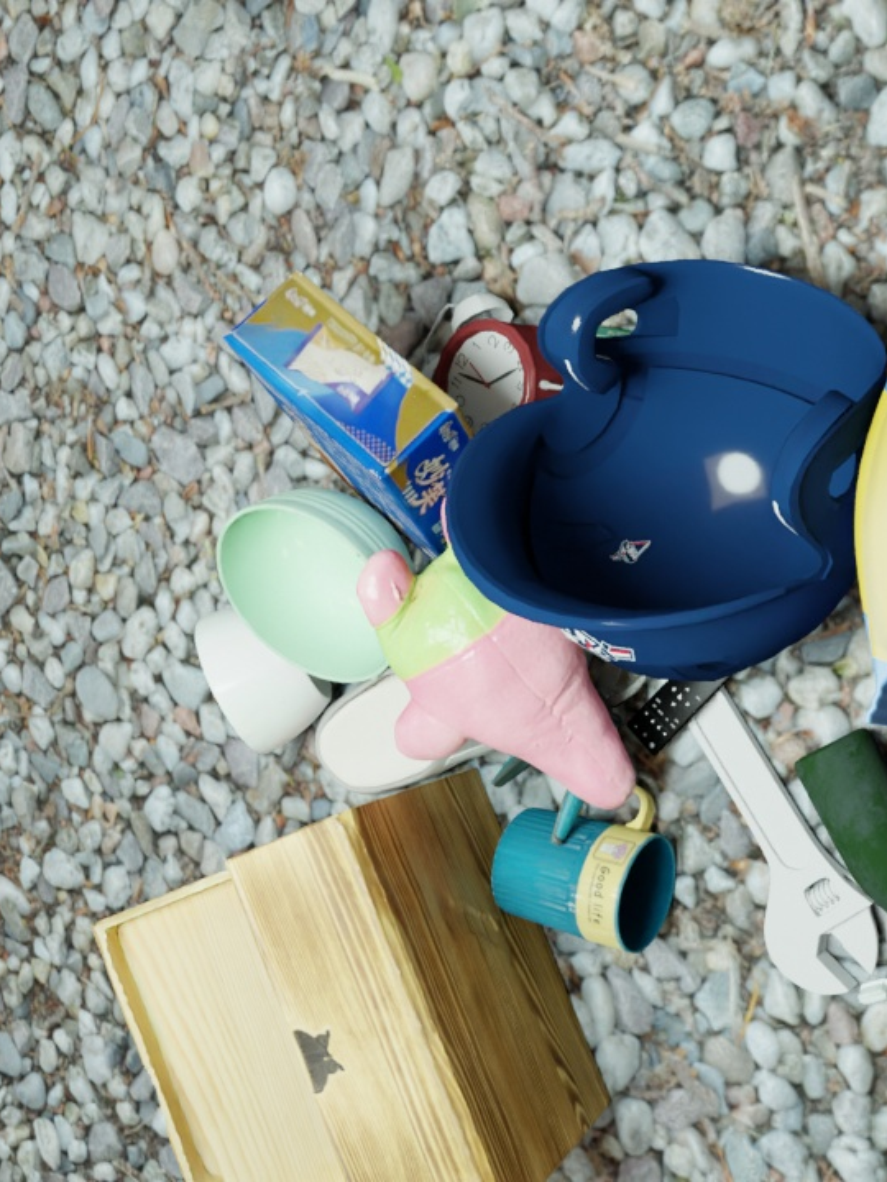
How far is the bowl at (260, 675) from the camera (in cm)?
116.0
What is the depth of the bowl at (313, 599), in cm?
108.3
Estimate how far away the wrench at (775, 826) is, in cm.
103.1
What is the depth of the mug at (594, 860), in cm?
106.6
